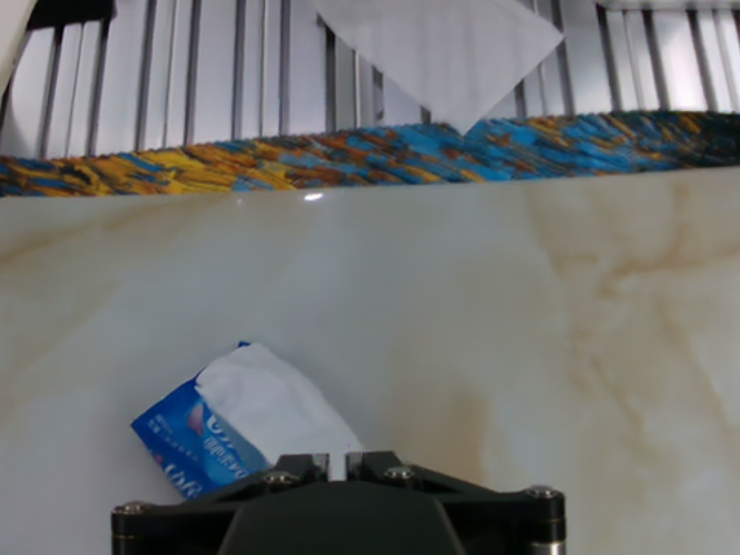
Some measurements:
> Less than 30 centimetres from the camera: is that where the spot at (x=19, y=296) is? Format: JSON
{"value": false}
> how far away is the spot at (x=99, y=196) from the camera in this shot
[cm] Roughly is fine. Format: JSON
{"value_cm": 55}
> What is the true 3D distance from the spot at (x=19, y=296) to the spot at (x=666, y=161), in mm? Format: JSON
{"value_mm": 515}
